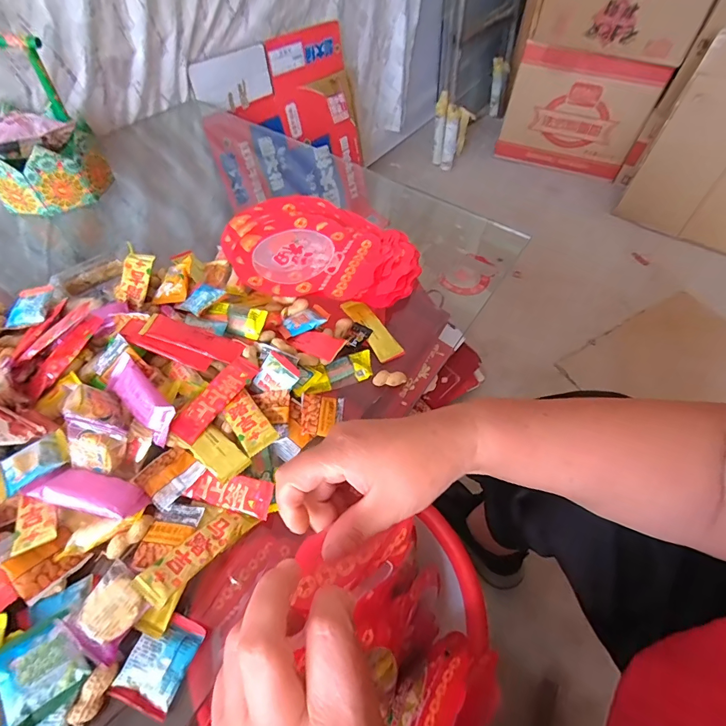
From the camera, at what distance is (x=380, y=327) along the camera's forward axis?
19.58 inches

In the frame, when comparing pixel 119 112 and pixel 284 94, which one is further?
pixel 284 94

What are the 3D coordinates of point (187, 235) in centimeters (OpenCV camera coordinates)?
(-44.9, -32.8, 102.1)

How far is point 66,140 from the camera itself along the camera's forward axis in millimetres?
570

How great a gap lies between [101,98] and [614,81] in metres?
1.388

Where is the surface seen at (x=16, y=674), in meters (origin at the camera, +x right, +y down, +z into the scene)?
(-0.240, 0.216, 0.277)

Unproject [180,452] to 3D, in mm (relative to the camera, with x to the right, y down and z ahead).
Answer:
(-182, 89, 398)

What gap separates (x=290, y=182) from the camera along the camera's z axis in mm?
1177

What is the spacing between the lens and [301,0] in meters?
0.971

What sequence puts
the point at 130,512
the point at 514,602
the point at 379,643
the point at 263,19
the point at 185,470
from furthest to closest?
the point at 263,19
the point at 514,602
the point at 379,643
the point at 185,470
the point at 130,512

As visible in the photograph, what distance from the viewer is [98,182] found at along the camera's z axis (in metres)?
0.627

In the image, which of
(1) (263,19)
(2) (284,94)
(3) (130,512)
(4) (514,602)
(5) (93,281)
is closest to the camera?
(3) (130,512)

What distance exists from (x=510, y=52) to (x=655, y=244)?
3.481 feet

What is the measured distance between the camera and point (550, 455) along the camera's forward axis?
0.933ft

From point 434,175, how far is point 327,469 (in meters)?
1.617

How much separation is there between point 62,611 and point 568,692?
0.750m

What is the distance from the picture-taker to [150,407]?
38.2cm

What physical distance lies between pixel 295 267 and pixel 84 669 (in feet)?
1.462

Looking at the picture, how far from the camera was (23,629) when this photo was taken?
303 mm

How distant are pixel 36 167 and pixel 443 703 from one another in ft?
2.718

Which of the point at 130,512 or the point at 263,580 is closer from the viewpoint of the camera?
the point at 263,580

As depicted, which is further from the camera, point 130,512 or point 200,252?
point 200,252

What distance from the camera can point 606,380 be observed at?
3.281 feet
